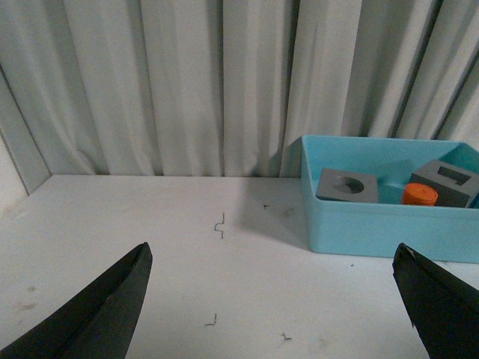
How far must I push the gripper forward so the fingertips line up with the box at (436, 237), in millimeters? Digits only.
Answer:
247
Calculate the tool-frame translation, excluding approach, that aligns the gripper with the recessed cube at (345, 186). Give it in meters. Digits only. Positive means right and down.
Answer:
[0.164, 0.177]
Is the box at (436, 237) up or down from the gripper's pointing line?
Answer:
down
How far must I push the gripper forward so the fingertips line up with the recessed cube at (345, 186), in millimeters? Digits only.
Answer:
340
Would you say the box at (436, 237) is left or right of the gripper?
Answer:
right
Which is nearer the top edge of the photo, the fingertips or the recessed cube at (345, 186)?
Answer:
the recessed cube at (345, 186)
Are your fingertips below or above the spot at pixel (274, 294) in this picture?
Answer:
above
